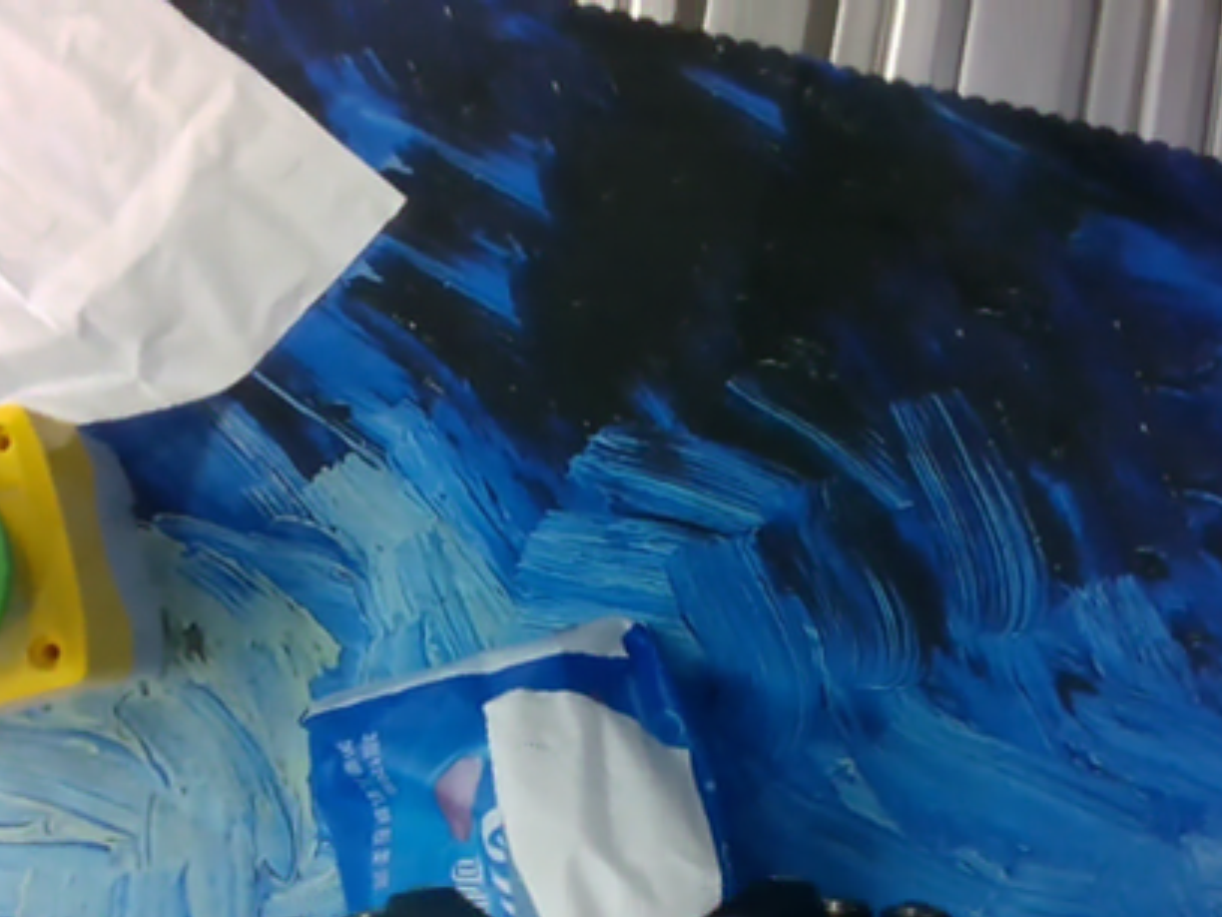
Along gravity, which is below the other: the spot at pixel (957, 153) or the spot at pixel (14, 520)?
The spot at pixel (957, 153).
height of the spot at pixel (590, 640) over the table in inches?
Approximately 1.2 inches.
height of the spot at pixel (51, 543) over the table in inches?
Approximately 2.6 inches.
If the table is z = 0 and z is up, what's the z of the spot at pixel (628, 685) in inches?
Approximately 1.1 inches.
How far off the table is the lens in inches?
Approximately 15.4 inches.
